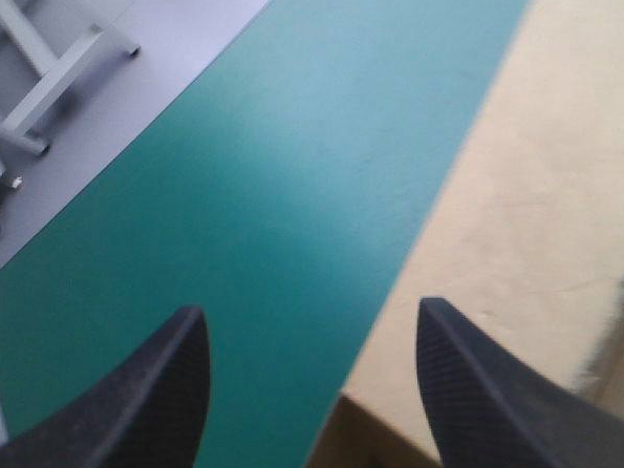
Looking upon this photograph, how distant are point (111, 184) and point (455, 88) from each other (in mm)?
417

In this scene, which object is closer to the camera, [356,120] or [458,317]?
[458,317]

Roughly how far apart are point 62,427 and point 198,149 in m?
0.537

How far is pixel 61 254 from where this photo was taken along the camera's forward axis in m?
0.636

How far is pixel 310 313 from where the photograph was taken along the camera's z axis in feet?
1.566

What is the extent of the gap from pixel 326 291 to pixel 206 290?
13.4cm

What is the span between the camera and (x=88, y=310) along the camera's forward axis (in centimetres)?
59.1

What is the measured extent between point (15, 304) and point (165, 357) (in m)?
0.650

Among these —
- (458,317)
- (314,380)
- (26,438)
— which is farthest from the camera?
(314,380)

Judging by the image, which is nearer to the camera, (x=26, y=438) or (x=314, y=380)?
(x=26, y=438)

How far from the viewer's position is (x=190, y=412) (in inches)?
4.15

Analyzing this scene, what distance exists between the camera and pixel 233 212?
0.544 metres

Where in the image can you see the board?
(540,187)

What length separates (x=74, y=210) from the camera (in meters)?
0.649

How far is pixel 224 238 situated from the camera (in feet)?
1.769

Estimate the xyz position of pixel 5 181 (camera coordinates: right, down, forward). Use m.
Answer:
(-1.046, -0.182, 1.769)

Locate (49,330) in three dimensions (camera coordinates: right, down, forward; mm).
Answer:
(-302, 110, 607)

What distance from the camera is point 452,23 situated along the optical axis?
0.492m
